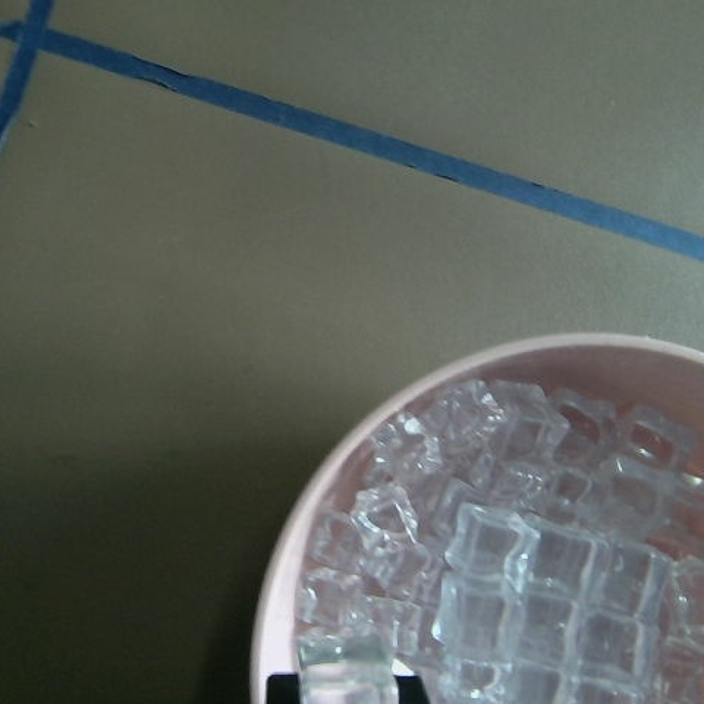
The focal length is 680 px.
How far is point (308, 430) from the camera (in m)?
0.297
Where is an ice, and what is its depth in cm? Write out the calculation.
Position in the image: (348, 666)
Edges: (299, 668), (390, 668)
Size in the image = 390 - 299 = 91 px
Actual size ≈ 2.1 cm
Distance from the camera = focal length · actual size / size in the image = 680 · 2.1 / 91 = 15.7 cm
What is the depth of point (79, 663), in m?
0.294
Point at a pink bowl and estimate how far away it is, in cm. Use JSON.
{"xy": [703, 392], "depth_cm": 21.7}
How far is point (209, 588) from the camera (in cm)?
29.5
